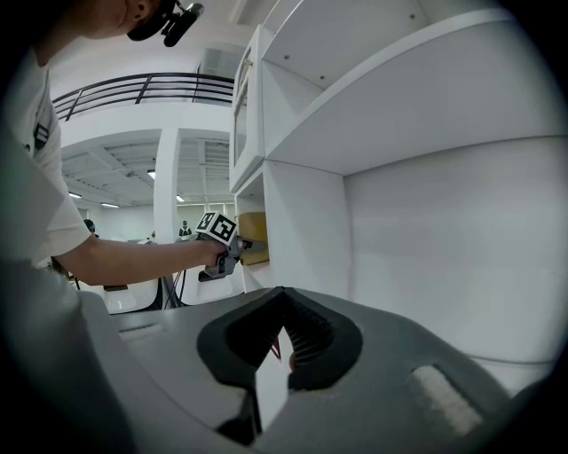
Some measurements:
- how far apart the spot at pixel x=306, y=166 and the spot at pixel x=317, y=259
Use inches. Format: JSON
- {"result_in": 7.9}
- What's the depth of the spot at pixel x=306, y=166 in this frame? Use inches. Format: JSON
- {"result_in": 10.4}
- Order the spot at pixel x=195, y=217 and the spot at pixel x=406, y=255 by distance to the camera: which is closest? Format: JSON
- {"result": "spot at pixel x=406, y=255"}
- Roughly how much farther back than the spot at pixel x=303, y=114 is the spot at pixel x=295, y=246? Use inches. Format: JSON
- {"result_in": 4.9}
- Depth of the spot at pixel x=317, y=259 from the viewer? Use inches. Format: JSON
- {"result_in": 11.1}
